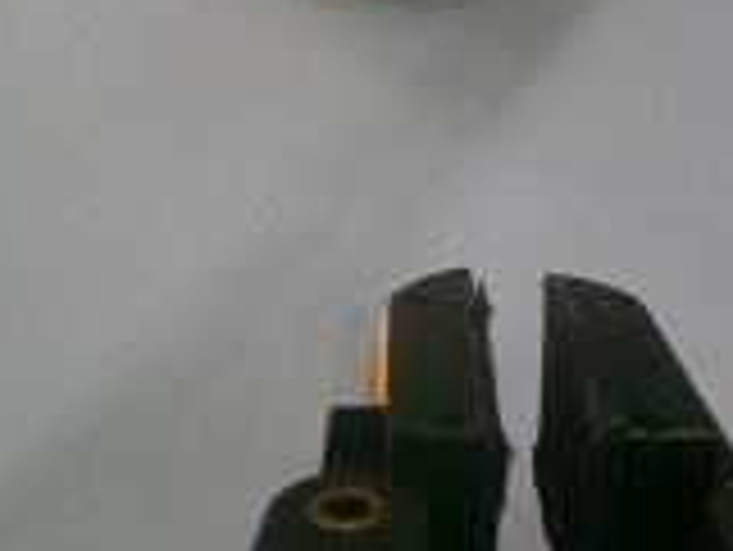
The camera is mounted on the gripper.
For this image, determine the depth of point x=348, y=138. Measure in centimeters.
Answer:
Close to 15.1 cm.
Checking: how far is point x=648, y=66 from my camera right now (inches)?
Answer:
I'd say 6.8 in.
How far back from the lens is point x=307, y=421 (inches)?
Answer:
5.0 in from the camera.
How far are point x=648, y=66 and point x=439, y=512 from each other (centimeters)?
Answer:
The distance is about 11.9 cm.
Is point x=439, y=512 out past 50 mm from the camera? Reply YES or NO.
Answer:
YES.
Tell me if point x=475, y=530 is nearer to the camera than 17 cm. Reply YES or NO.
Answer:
YES.
